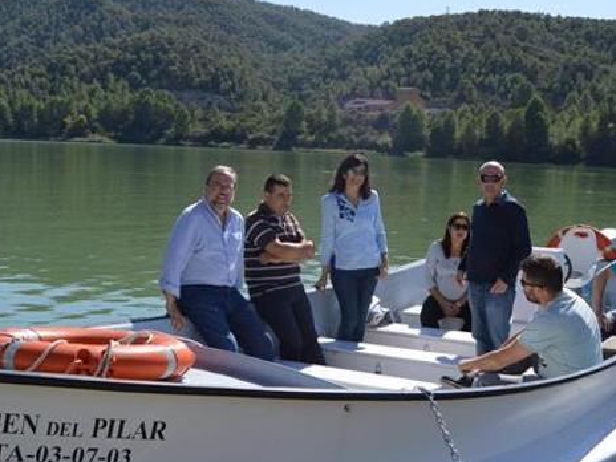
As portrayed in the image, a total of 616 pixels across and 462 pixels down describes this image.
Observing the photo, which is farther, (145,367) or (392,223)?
(392,223)

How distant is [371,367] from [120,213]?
67.3ft

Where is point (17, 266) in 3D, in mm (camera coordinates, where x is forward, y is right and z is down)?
(16539, -4978, 607)

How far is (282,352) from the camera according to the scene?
21.3 ft

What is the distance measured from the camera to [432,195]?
3993 centimetres

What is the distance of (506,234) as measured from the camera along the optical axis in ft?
21.8

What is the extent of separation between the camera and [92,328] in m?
4.91

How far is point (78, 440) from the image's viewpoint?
419 cm

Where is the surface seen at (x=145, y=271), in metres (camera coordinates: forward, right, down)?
(16.58, -2.80, 0.70)

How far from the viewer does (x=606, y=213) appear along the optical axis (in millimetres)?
33574

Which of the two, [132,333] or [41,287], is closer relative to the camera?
[132,333]

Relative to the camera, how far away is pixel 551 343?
17.9 feet

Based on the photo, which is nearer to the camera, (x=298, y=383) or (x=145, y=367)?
(x=145, y=367)

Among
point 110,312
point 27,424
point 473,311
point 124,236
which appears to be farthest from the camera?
point 124,236

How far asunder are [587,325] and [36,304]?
940 cm

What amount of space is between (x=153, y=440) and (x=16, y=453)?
0.59 m

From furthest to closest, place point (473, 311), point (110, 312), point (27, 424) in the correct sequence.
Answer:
point (110, 312)
point (473, 311)
point (27, 424)

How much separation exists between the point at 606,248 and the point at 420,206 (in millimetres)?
23072

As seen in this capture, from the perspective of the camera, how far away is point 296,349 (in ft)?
21.2

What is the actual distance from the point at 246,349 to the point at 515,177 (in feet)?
189

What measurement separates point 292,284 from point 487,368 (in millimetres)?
1601

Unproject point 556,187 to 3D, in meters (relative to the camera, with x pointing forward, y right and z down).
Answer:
(49.23, 12.72, -2.20)

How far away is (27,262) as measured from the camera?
17057mm
